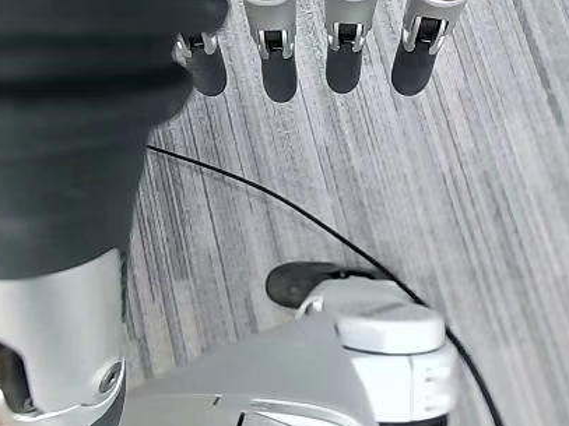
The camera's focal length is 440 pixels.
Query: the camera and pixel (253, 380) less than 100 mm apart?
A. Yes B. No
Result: B.
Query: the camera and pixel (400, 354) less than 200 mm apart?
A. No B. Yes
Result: A.
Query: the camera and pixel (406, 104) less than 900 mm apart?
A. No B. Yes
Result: B.
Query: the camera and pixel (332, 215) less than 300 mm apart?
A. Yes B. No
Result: B.
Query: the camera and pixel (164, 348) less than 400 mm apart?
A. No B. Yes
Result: A.
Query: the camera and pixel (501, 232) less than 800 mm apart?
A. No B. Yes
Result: B.
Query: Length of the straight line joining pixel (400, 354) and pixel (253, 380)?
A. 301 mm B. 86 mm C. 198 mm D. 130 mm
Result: D.
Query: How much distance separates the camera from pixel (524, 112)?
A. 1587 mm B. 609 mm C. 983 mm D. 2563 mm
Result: B.
